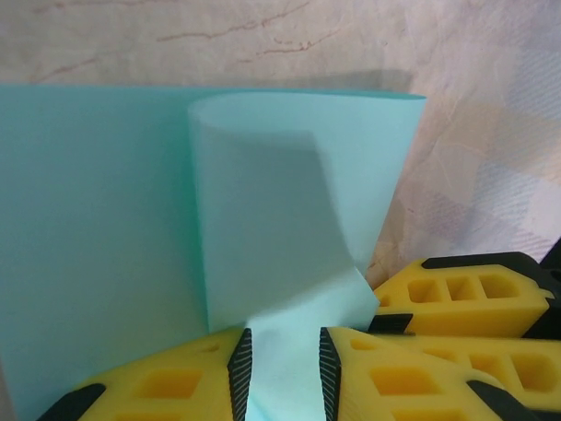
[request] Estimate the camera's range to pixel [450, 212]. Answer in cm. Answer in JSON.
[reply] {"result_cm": 15}
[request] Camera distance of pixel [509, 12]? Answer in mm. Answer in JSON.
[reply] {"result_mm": 115}
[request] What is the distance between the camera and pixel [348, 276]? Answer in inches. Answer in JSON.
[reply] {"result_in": 4}
